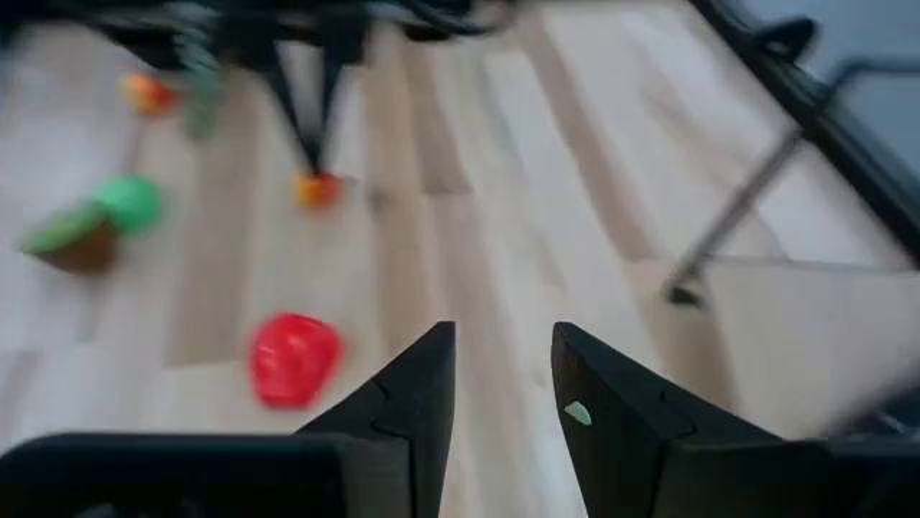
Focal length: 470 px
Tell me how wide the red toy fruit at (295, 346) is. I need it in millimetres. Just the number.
47
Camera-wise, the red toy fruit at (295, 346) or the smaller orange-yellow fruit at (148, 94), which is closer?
red toy fruit
